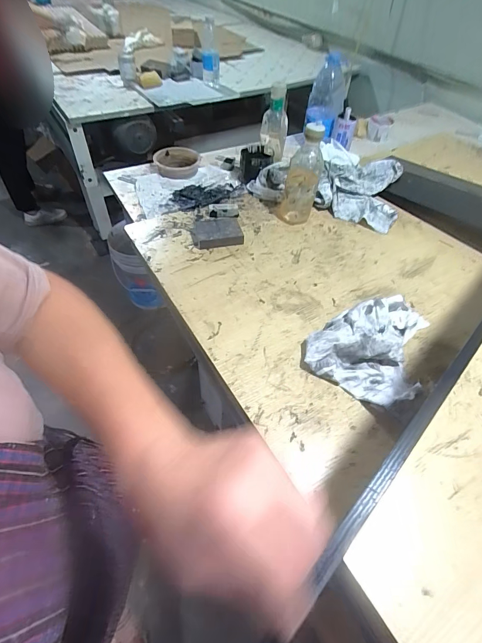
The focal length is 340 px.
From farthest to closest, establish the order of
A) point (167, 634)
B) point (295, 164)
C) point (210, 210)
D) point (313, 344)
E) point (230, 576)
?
point (167, 634) > point (210, 210) > point (295, 164) > point (313, 344) > point (230, 576)

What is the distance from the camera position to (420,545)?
0.420 meters

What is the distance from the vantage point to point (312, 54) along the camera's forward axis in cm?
166.0

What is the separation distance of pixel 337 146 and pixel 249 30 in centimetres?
137.7

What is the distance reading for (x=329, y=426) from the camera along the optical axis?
20.07 inches

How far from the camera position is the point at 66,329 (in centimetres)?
29.7

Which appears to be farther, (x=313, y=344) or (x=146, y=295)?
(x=146, y=295)

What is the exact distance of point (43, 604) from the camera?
0.219m

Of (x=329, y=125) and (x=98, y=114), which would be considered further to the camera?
(x=98, y=114)

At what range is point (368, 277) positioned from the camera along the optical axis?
0.723m

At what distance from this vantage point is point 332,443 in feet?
1.612

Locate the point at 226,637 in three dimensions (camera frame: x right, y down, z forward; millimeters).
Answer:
(-42, 893, 969)

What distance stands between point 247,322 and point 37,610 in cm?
47.4

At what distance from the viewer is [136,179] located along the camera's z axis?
0.963 metres

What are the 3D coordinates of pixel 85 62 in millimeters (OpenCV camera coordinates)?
(-769, -1279, 1693)

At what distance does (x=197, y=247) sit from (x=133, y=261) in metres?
0.905

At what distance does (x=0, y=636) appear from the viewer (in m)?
0.183

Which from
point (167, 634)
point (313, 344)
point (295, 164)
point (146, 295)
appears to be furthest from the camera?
point (146, 295)

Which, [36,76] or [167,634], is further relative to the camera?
[36,76]

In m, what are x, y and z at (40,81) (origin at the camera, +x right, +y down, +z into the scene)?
(-1.031, -1.233, 1.764)

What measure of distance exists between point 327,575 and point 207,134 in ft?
6.779

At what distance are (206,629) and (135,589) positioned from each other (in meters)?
0.246

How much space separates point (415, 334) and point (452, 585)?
0.371 metres
